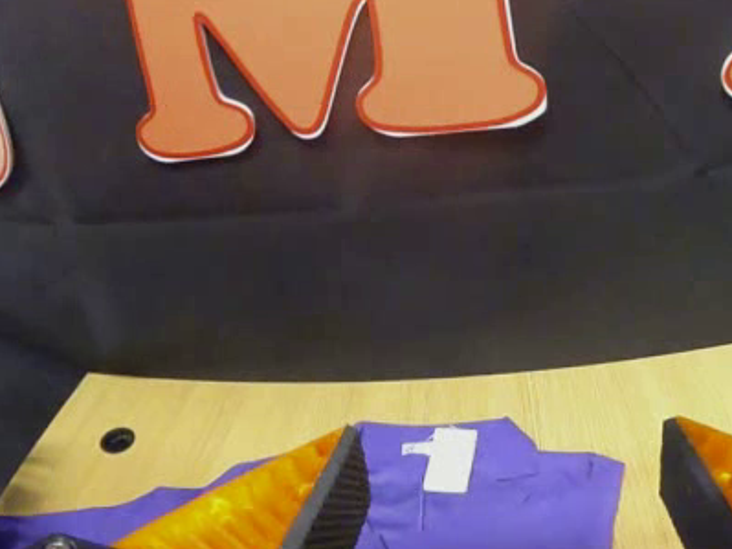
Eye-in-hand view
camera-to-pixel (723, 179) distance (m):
0.457
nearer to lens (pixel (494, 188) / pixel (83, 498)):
pixel (494, 188)
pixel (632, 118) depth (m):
0.427
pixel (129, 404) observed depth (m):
0.796
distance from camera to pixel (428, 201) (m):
0.515
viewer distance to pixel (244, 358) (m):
0.734
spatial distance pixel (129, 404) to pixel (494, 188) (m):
0.628
